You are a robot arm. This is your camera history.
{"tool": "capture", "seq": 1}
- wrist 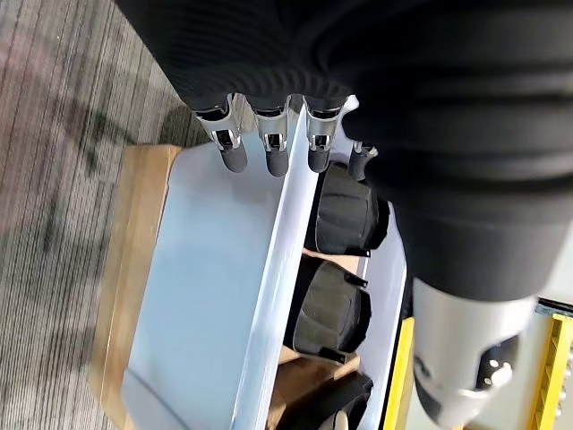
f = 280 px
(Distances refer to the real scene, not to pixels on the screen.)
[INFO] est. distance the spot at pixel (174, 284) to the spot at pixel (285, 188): 0.204 m
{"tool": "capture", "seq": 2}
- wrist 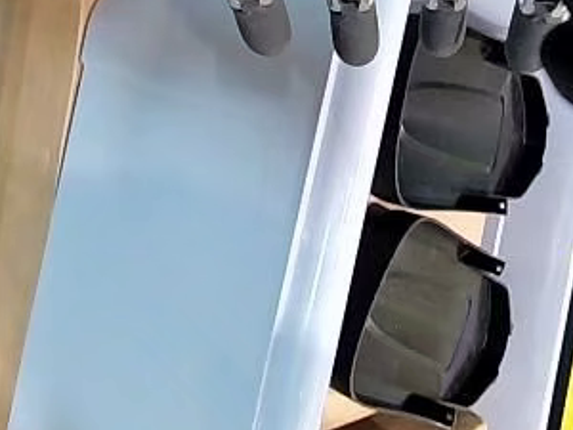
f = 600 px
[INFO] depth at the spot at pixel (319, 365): 0.236 m
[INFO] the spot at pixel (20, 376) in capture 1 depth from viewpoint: 0.421 m
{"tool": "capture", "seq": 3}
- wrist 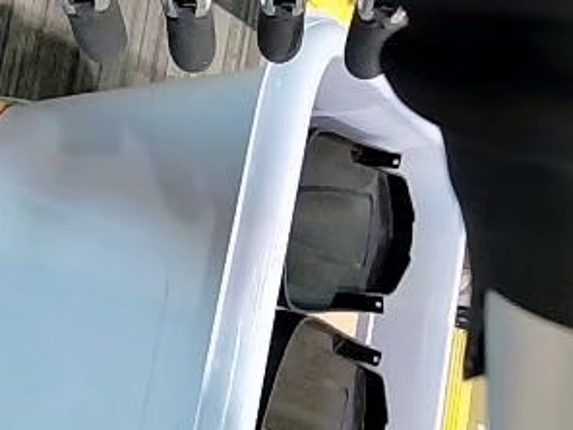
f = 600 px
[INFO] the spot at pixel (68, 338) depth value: 0.323 m
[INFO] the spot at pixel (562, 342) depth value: 0.070 m
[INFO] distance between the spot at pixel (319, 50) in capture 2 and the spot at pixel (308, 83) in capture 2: 0.014 m
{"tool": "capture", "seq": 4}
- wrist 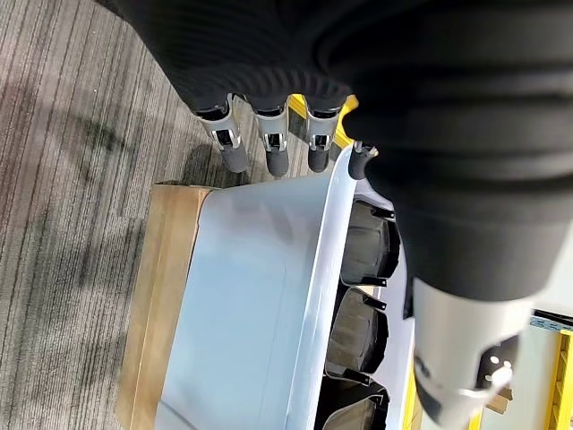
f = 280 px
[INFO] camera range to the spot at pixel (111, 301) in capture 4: 0.490 m
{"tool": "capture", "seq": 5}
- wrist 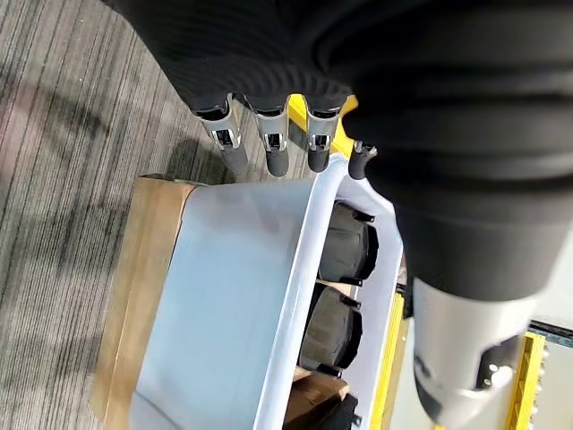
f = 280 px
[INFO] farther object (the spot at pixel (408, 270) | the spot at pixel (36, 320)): The spot at pixel (36, 320)
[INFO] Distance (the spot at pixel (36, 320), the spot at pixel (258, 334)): 0.391 m
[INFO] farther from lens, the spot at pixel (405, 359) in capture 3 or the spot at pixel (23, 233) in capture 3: The spot at pixel (405, 359) in capture 3
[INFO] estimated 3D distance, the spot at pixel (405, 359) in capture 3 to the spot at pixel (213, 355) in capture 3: 0.365 m
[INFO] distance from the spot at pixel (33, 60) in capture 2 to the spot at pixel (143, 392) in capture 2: 0.249 m
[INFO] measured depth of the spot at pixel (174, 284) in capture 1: 0.339 m
